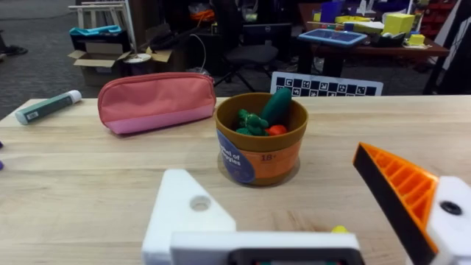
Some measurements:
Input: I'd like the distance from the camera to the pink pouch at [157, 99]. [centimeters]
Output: It's roughly 53.6 centimeters from the lens.
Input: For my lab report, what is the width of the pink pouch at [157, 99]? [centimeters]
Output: Probably around 10.9 centimeters.
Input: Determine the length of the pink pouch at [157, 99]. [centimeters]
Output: Best guess, 23.3 centimeters.
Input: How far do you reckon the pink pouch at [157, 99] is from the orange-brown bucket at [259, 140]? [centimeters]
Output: About 27.2 centimeters, straight-line.
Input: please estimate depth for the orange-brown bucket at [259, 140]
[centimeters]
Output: 35.5 centimeters, roughly.
